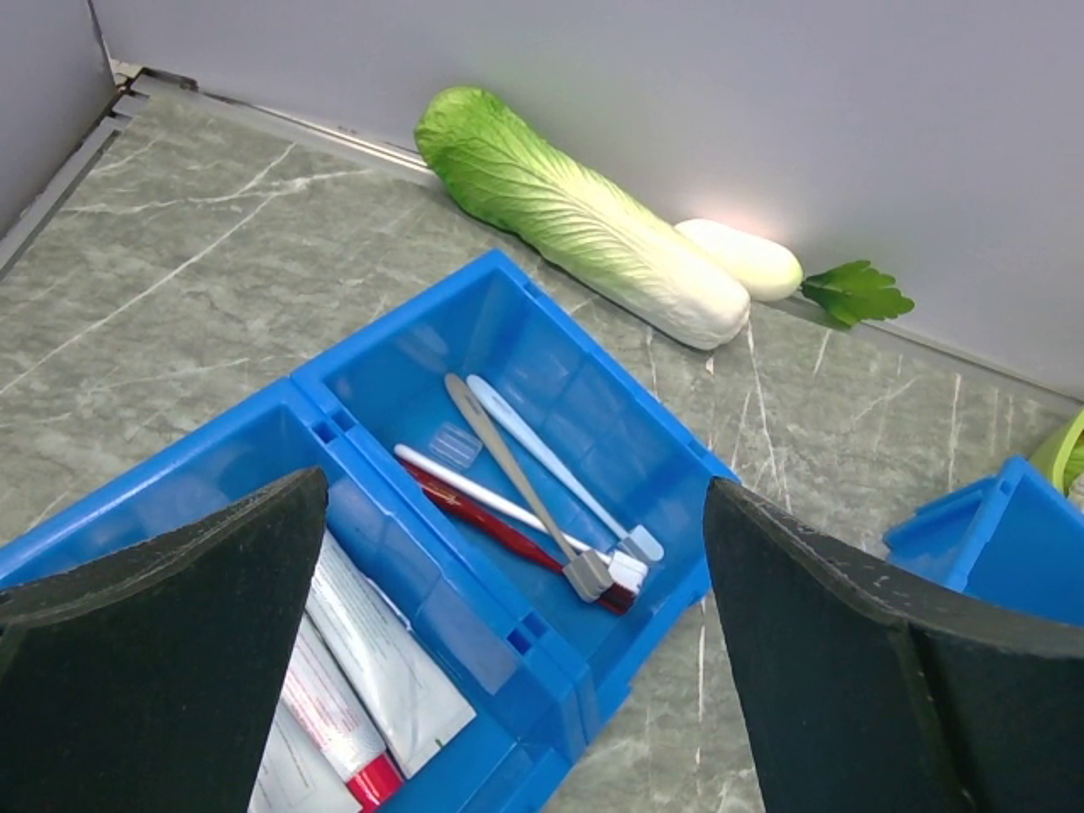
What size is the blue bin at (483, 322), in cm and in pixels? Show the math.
Physical span ≈ 24.0 cm
Opposite edges: (410, 301), (673, 623)
Span in pixels = sqrt((673 - 410)^2 + (623 - 301)^2) = 416 px
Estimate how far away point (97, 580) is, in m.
0.084
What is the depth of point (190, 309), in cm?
45.3
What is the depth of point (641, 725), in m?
0.408
